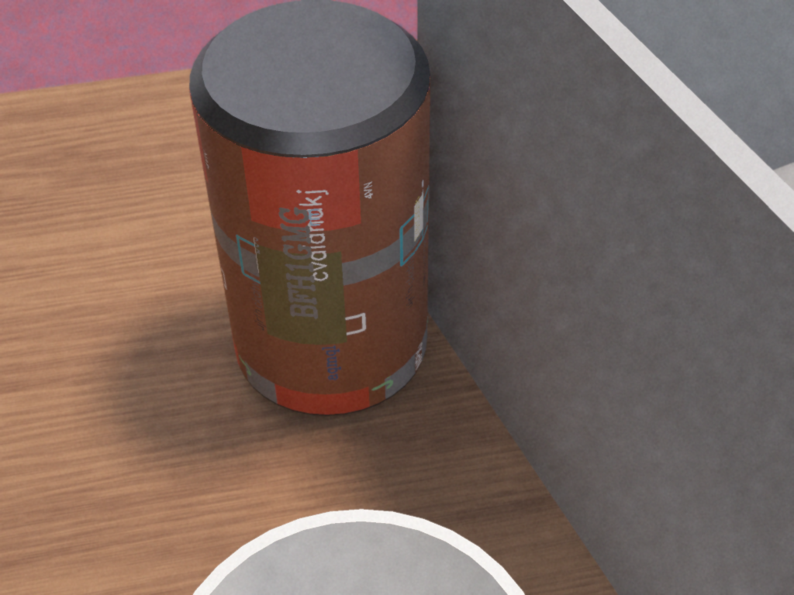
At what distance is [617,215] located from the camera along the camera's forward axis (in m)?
0.280

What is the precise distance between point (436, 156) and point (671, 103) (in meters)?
0.135

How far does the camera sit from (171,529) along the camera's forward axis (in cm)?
37.6

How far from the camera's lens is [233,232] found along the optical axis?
348mm

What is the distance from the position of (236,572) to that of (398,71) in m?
0.141

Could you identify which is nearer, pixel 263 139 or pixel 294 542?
pixel 294 542

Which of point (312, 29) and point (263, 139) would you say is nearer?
point (263, 139)

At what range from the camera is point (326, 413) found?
0.398 meters

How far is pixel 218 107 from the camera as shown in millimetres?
321

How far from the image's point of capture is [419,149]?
0.337m

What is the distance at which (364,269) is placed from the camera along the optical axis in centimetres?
35.1

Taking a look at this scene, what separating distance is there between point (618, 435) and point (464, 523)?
0.244ft

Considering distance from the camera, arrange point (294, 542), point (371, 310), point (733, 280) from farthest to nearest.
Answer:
point (371, 310) > point (294, 542) > point (733, 280)

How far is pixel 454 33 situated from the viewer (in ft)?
1.079

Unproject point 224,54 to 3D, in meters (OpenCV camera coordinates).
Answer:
(-0.047, -0.067, 0.335)

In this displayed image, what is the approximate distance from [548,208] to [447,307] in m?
0.106

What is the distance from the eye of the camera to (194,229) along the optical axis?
0.462m

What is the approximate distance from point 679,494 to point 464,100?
0.121m

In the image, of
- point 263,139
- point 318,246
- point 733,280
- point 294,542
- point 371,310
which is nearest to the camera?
point 733,280

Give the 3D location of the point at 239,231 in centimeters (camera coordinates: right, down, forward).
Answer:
(-4.5, -1.9, 34.5)

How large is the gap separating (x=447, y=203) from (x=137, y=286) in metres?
0.130

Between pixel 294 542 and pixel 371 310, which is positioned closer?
pixel 294 542

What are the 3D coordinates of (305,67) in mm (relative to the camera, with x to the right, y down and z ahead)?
(-25, -62, 331)
